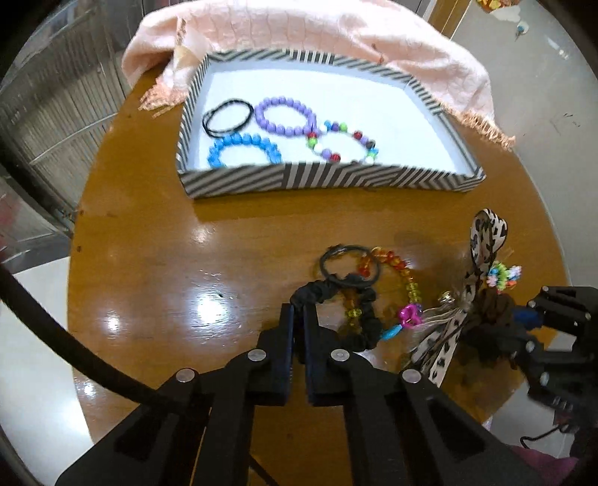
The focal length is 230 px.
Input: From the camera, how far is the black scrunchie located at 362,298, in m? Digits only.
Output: 0.157
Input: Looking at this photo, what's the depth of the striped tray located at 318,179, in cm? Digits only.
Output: 17.8
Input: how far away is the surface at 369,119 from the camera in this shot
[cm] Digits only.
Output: 24.3
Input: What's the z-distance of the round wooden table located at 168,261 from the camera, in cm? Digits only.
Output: 15.4
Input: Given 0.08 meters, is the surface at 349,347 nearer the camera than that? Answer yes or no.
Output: No
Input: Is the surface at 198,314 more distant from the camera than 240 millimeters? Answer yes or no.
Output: No
